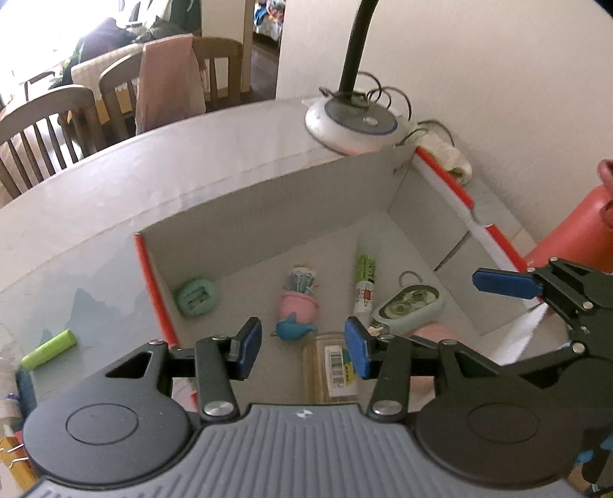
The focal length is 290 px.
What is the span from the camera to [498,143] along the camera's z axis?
0.413m

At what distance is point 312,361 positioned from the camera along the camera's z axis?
20.4cm

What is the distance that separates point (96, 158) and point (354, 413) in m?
0.475

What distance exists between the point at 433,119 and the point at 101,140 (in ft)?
2.750

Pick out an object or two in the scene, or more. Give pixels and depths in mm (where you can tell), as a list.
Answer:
- pale correction tape dispenser [408,305]: 236 mm
- green marker [48,349]
- teal pencil sharpener [198,296]: 234 mm
- cardboard box [268,215]: 231 mm
- green glue tube [365,282]: 259 mm
- blue whale charm [293,330]: 220 mm

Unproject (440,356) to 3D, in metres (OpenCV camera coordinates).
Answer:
(0.045, 0.034, 0.084)

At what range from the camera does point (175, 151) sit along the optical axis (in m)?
0.362

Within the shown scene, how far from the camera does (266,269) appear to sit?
0.278m

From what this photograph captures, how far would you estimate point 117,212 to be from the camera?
29.6cm

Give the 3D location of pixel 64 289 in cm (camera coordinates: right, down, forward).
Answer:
(-26.4, 3.8, 23.4)

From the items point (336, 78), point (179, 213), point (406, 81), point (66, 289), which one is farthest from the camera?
point (336, 78)

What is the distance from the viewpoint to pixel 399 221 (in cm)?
32.1

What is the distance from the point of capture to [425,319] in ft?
0.742

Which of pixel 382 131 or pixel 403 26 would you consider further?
pixel 403 26

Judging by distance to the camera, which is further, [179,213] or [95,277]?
[95,277]

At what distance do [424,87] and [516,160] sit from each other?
0.242 m

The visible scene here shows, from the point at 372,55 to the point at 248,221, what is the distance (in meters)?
0.589

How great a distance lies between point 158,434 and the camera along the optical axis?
47 millimetres
